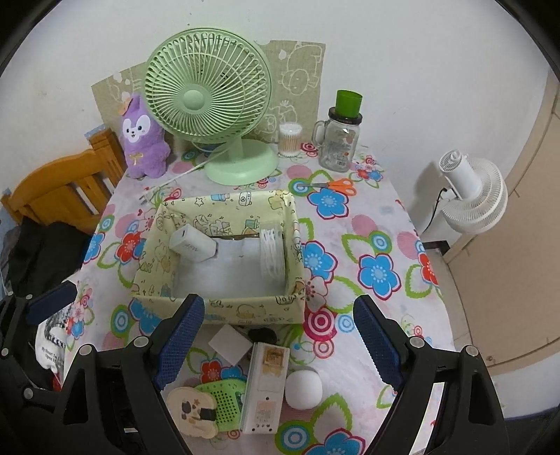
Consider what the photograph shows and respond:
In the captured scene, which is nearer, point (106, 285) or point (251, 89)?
point (251, 89)

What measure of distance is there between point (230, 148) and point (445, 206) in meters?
0.692

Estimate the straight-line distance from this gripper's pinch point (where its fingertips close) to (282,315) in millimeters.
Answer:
110

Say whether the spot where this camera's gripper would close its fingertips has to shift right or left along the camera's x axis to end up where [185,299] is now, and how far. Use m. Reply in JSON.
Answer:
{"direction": "left", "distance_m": 0.050}

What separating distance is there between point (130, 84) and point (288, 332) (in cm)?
63.7

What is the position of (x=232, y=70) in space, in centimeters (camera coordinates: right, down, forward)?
(-6.0, -22.1, 21.3)

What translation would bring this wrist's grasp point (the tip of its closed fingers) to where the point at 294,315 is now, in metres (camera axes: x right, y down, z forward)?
(0.017, 0.047, 0.099)

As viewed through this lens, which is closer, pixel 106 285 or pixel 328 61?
pixel 106 285

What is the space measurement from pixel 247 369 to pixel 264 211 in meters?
0.220

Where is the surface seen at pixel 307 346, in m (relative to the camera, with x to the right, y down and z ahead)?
(0.039, 0.144, 0.265)

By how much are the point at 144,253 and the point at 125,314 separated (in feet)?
0.467

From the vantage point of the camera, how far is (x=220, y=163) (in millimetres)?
454

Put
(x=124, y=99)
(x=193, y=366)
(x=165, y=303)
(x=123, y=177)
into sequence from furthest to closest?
1. (x=123, y=177)
2. (x=124, y=99)
3. (x=193, y=366)
4. (x=165, y=303)

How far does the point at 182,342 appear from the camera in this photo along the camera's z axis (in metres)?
0.084

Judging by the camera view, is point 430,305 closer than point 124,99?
Yes

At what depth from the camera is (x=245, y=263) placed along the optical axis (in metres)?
0.329

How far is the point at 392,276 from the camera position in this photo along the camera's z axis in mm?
322

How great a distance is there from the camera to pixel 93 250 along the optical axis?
0.341 m

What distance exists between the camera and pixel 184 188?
44.0 cm

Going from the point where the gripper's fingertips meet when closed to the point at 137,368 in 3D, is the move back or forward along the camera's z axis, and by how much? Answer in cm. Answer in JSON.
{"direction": "back", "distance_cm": 7.5}

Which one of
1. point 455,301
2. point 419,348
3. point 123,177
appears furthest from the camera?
point 455,301

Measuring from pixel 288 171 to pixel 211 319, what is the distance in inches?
13.98

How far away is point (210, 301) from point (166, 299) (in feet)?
0.165

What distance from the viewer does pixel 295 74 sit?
393mm

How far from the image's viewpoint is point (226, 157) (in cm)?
46.2

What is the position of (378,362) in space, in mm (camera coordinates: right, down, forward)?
(43, 53, 75)

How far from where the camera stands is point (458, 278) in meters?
1.027
